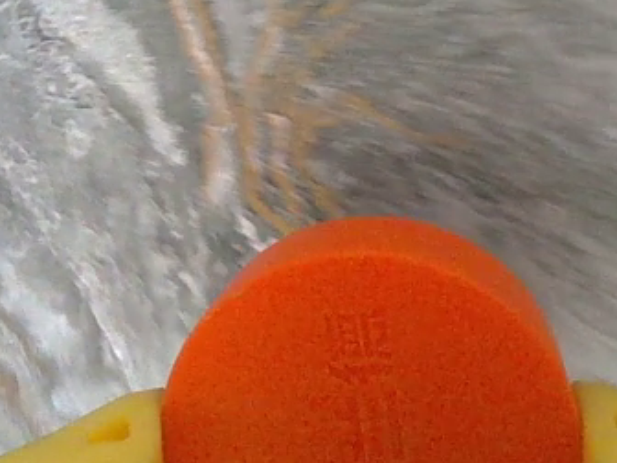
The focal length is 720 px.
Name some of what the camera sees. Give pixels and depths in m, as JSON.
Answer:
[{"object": "red-orange cap", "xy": [370, 410], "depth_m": 0.081}]

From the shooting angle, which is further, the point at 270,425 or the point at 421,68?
the point at 421,68

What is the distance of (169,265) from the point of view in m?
0.14

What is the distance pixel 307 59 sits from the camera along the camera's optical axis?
122mm

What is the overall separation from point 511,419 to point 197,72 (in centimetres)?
8.2

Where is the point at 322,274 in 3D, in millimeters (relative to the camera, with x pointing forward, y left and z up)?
(79, -2, -5)

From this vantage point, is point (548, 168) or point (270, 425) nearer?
point (270, 425)

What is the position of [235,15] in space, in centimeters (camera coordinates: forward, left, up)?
(12.4, 1.3, 3.8)

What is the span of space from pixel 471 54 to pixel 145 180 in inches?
2.54

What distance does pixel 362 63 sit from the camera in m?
0.12

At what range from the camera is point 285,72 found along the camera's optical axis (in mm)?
124

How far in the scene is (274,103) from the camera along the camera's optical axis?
0.13 metres

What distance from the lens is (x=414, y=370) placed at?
3.11 inches

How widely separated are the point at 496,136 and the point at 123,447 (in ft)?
0.24

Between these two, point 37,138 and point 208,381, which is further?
point 37,138

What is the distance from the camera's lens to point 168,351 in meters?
0.15

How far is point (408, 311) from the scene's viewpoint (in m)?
0.08
